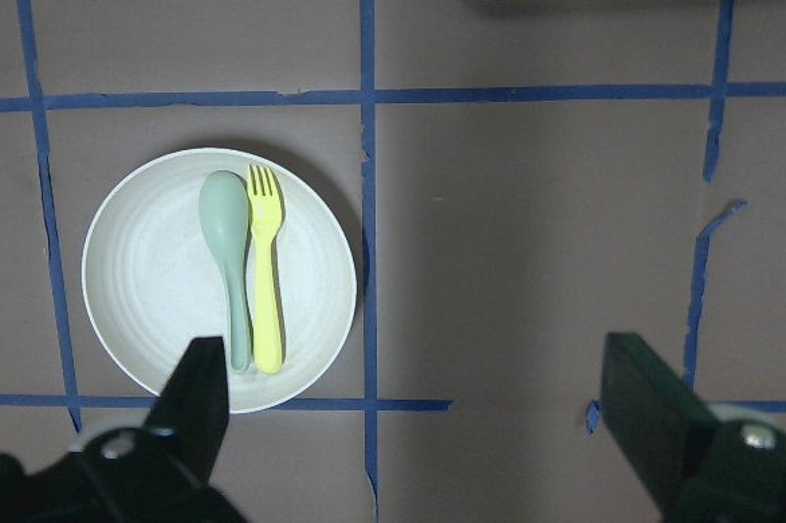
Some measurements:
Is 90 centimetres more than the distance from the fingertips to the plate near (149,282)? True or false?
true

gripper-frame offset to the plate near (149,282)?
18.3 centimetres left, then 8.8 centimetres down, then 29.9 centimetres forward

